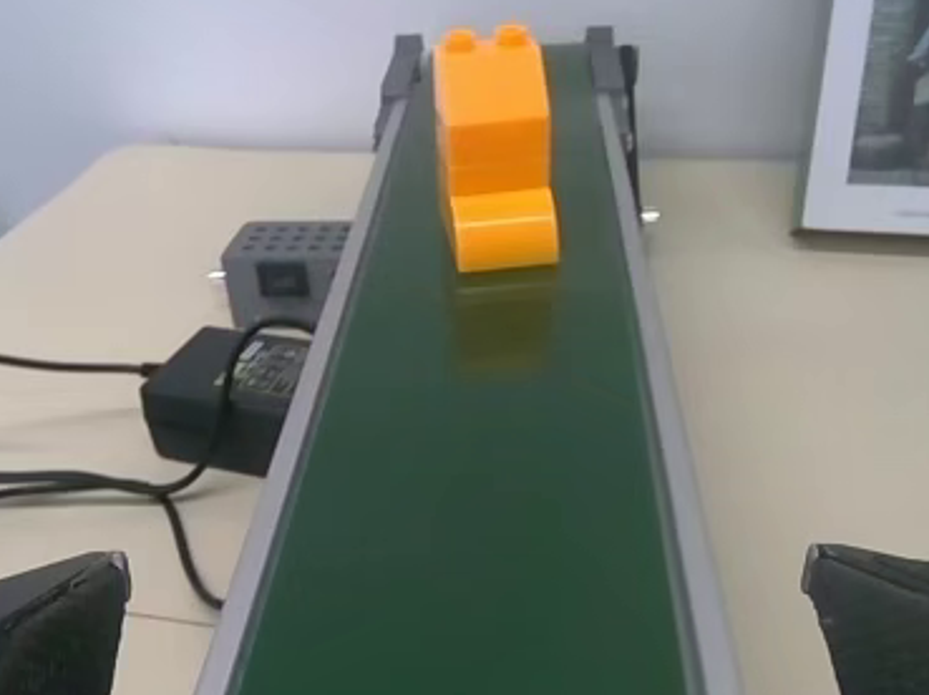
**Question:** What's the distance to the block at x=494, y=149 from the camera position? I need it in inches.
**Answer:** Around 12.0 inches.

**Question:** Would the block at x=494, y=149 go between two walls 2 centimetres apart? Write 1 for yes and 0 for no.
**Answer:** 0

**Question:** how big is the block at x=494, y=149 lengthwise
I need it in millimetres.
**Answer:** Estimated 72 millimetres.

